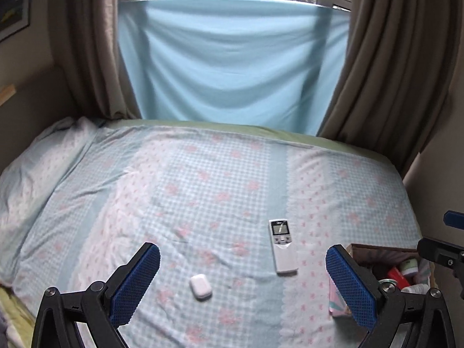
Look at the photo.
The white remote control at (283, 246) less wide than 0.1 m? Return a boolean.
true
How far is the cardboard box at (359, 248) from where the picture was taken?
41.8 cm
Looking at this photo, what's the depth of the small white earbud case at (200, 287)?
41.4 cm
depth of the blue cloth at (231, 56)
82.3 cm
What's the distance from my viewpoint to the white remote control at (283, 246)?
50.3 cm
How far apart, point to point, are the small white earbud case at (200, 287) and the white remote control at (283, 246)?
23.7 cm
